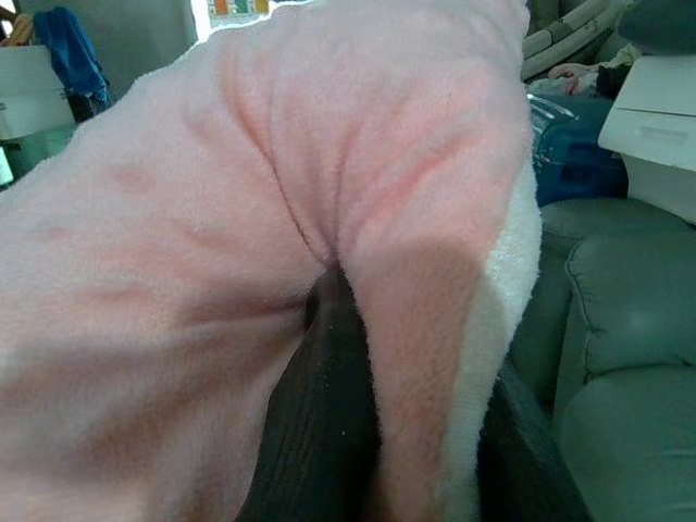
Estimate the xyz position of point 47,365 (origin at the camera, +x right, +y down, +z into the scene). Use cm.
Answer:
(-5.5, 2.0, 8.0)

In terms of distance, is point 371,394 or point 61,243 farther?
point 61,243

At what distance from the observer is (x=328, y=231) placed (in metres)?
0.096

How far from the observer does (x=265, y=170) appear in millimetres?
102

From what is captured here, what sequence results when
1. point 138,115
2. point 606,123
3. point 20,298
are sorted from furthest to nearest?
point 606,123 > point 138,115 > point 20,298

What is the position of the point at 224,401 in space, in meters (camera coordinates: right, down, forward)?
(-0.023, 0.027, 0.082)

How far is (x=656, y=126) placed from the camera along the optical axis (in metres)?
0.846

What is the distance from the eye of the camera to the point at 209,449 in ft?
0.256

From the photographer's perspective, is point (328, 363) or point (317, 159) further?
point (317, 159)

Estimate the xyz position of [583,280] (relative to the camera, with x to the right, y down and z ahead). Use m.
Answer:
(0.395, 0.040, 0.751)

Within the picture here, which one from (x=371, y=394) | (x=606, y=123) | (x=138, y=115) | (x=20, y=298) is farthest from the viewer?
(x=606, y=123)

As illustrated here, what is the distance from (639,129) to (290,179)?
1003 millimetres

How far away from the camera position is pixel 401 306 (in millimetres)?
63

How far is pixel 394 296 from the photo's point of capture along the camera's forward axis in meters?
0.065

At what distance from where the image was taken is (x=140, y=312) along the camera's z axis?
8.8 cm

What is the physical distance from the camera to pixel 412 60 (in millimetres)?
90

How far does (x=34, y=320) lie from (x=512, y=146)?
92 millimetres

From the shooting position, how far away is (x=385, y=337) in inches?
2.47

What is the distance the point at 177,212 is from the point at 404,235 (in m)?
0.055

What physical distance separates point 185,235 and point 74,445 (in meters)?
0.044

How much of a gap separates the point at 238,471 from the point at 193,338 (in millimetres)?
27

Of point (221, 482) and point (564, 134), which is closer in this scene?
point (221, 482)
